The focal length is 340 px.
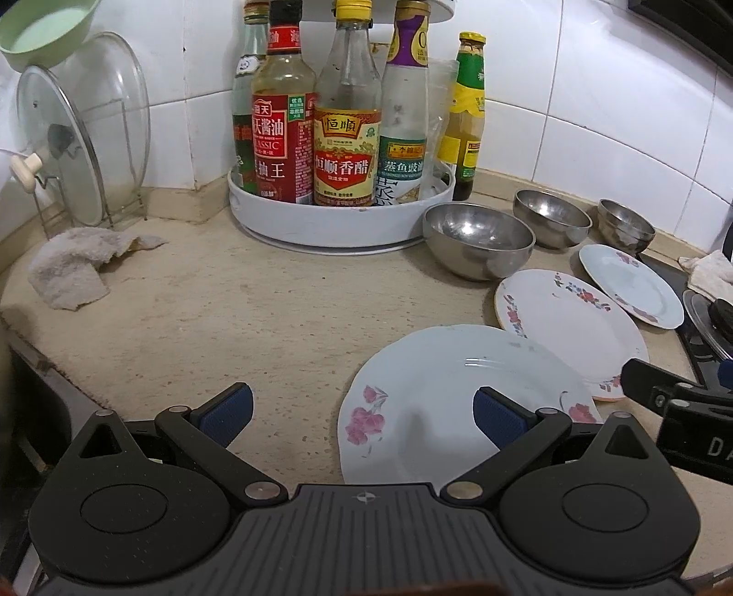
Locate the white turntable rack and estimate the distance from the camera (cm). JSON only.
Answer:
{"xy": [339, 224], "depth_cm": 32.4}

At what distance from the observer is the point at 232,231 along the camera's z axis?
0.390m

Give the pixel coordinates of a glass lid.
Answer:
(87,124)

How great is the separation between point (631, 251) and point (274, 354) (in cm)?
52.2

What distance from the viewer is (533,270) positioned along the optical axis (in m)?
0.333

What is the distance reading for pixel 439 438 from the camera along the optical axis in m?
0.194

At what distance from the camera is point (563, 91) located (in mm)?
392

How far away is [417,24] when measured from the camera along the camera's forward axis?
23.7 centimetres

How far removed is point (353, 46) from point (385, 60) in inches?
2.05

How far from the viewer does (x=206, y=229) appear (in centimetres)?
39.4

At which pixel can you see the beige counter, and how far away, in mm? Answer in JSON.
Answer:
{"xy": [275, 321], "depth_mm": 275}

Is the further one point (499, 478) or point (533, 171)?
point (533, 171)

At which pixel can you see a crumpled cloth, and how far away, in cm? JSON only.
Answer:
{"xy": [73, 270], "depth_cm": 26.9}

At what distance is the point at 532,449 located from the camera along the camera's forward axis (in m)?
0.073

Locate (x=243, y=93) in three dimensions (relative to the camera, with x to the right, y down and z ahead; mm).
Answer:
(-131, -233, 298)

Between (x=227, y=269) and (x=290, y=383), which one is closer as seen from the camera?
(x=290, y=383)

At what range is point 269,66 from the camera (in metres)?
0.243

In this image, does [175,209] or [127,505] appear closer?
[127,505]

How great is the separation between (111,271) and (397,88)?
372 mm

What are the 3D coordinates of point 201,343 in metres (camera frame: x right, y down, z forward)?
(-0.130, 0.026, 0.250)

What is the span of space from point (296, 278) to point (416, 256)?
131 mm
